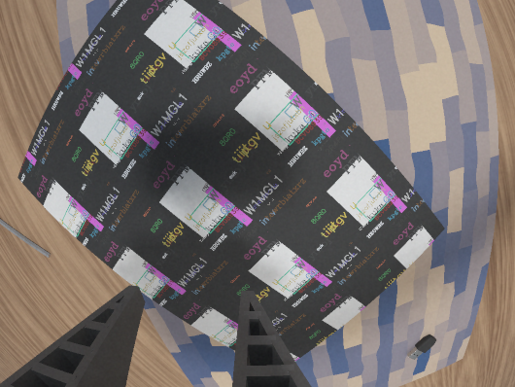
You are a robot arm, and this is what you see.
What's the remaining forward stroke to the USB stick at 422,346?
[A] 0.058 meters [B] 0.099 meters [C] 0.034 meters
A
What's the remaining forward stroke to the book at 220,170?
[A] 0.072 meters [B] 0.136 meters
A
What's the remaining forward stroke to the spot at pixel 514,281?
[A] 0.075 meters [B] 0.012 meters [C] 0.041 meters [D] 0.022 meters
A
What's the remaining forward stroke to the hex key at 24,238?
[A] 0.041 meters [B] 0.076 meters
B
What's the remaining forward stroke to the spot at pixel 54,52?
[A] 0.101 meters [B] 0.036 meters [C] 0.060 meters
A
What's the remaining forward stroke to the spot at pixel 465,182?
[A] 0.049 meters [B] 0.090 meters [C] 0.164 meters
B
